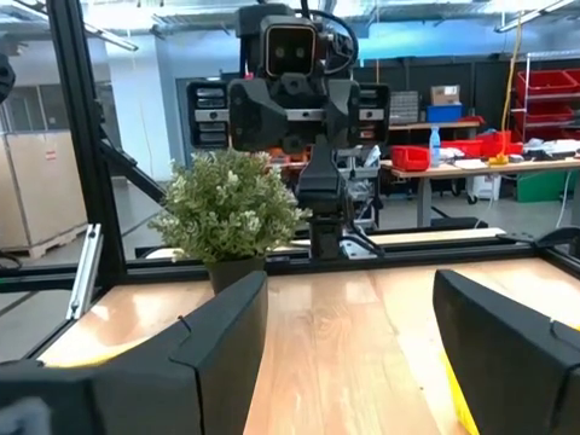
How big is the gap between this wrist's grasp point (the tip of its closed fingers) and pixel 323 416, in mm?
275

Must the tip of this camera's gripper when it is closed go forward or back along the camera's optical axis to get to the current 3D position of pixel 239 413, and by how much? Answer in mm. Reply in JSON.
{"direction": "back", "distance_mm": 27}

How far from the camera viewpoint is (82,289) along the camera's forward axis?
58.5 centimetres

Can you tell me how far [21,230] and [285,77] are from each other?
399.1cm

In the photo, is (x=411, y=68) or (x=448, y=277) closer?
(x=448, y=277)

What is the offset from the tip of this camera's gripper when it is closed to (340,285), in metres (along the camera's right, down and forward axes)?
(0.061, 0.086, 0.487)

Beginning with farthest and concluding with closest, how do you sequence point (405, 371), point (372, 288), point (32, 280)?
point (32, 280) > point (372, 288) > point (405, 371)

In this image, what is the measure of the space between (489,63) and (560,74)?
2.214 ft

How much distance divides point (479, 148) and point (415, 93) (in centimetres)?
149.8

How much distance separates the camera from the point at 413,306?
0.513 metres

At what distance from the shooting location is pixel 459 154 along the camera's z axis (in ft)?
7.975

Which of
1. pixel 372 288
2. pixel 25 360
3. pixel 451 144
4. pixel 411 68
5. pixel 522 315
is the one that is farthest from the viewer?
pixel 411 68

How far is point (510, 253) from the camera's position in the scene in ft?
2.114

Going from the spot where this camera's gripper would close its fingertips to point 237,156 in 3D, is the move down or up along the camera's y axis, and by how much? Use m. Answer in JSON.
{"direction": "up", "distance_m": 0.100}

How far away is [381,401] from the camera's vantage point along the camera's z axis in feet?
1.136

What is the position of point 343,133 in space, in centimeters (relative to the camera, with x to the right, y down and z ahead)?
(4.4, -6.7, 31.0)

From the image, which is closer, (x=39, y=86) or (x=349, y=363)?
(x=349, y=363)

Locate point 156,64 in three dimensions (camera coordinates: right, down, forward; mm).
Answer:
(-1629, -1878, 4866)

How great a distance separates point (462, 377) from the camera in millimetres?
87

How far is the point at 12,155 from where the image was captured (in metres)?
3.458

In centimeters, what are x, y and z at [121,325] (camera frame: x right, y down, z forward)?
(-22.2, 14.3, 52.6)

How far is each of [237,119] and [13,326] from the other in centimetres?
269.5

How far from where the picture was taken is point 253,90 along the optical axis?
1.043 feet

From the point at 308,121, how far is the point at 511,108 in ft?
14.638

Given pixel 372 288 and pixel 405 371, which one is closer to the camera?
pixel 405 371

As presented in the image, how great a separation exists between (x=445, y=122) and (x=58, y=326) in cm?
372.4

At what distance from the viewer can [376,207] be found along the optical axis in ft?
8.018
